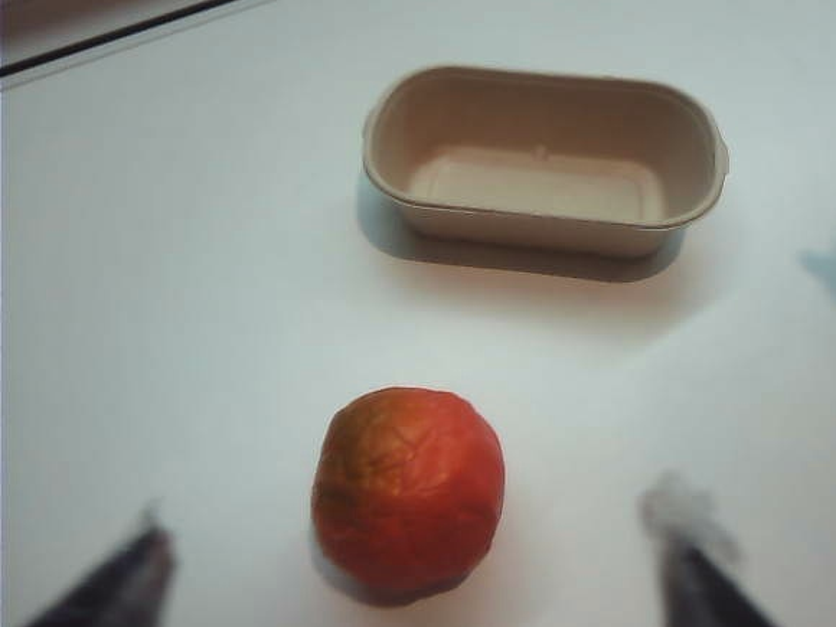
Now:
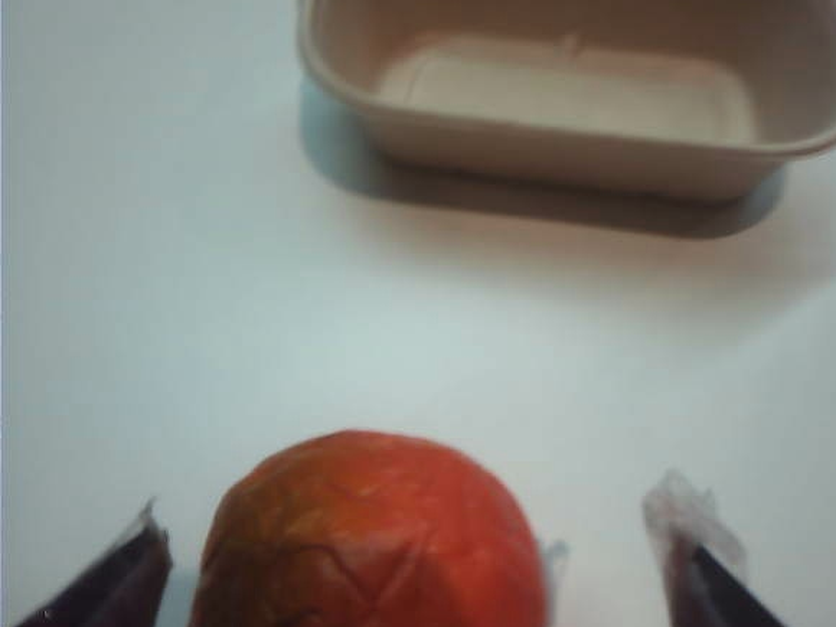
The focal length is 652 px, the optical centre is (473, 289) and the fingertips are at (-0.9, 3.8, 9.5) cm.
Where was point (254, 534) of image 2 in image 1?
[354, 425]
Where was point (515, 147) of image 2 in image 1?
[499, 224]
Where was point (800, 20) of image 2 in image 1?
[687, 134]
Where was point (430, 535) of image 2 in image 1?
[443, 424]
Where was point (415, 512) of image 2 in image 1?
[436, 415]
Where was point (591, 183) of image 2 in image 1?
[550, 247]
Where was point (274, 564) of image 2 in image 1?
[366, 436]
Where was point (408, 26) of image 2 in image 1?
[431, 142]
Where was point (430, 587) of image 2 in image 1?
[442, 446]
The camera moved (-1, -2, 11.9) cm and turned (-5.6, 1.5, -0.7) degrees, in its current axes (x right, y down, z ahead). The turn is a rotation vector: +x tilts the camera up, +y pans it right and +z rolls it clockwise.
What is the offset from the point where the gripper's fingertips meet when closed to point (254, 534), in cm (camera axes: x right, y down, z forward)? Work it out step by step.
Same point in image 1: (354, 425)
Lens distortion: small
Without the rotation = (354, 425) rotated by (5.6, -1.5, 0.7) degrees = (337, 359)
Shift in y = 359 − 534 = -175 px
Pixels from centre = 359 − 289 = 70 px
Depth = (focal length × move down − pixels from centre × move ahead) ÷ shift = (652 × (-2) − 70 × 11.9) ÷ (-175) = (-1304 − 833) ÷ (-175) = -2137 ÷ (-175) = 12.2 cm
Right of the camera = (x − centre x) × depth ÷ focal length = (254 − 473) × 12.2 ÷ 652 = -4.1 cm
Down from the camera = (y − centre y) × depth ÷ focal length = (534 − 289) × 12.2 ÷ 652 = 4.6 cm
Offset = (right, down, depth) − fingertips = (-4.1, 4.6, 12.2) − (-0.9, 3.8, 9.5) = (-3.2, 0.8, 2.7) cm
Between the fingers? no
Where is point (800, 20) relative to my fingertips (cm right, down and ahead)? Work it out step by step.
Same point in image 1: (687, 134)
Lens distortion: small
Without the rotation = (687, 134) rotated by (5.6, -1.5, 0.7) degrees = (676, 69)
Shift in x = 676 − 800 = -124 px
Pixels from centre = 676 − 473 = 203 px
Depth = (focal length × move right − pixels from centre × move ahead) ÷ shift = (652 × (-1) − 203 × 11.9) ÷ (-124) = (-652 − 2415.7) ÷ (-124) = -3067.7 ÷ (-124) = 24.7 cm
Right of the camera = (x − centre x) × depth ÷ focal length = (800 − 473) × 24.7 ÷ 652 = 12.4 cm
Down from the camera = (y − centre y) × depth ÷ focal length = (20 − 289) × 24.7 ÷ 652 = -10.2 cm
Offset = (right, down, depth) − fingertips = (12.4, -10.2, 24.7) − (-0.9, 3.8, 9.5) = (13.3, -14.0, 15.2) cm
Between the fingers? no
